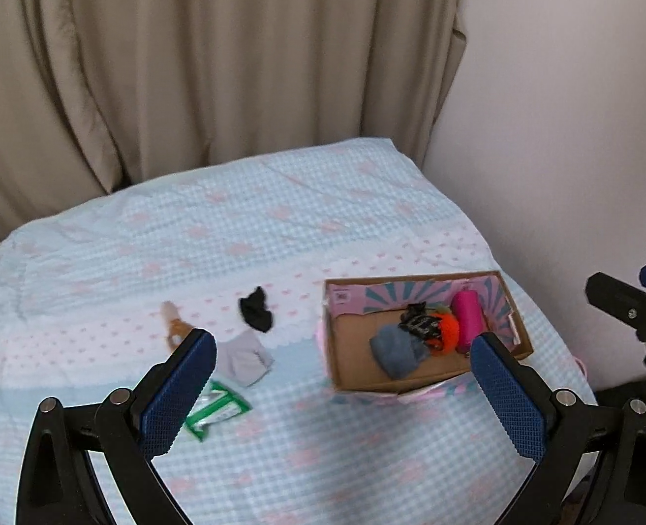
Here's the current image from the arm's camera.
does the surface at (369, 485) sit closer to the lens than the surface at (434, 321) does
Yep.
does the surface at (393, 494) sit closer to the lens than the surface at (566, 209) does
Yep.
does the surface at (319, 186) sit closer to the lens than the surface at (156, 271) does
Nope.
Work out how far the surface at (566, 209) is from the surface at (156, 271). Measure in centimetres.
94.9 centimetres.
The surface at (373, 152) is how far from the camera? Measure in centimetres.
84.3 centimetres.
